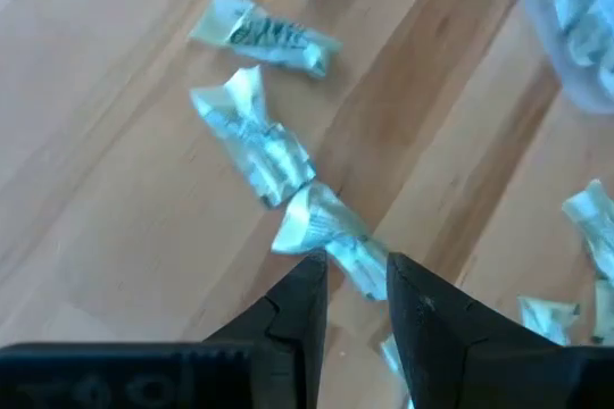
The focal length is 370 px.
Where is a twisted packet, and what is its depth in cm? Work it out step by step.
Pixel: (268, 153)
Edge pixels: (225, 84), (288, 197)
Size in pixels = sqrt((288 - 225)**2 + (197 - 84)**2) = 129 px
Actual size ~ 5.6 cm
Distance from the camera = focal length * actual size / size in pixels = 370 * 5.6 / 129 = 16.1 cm
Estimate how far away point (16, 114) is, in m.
0.142
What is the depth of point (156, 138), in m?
0.151
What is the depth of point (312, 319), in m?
0.071
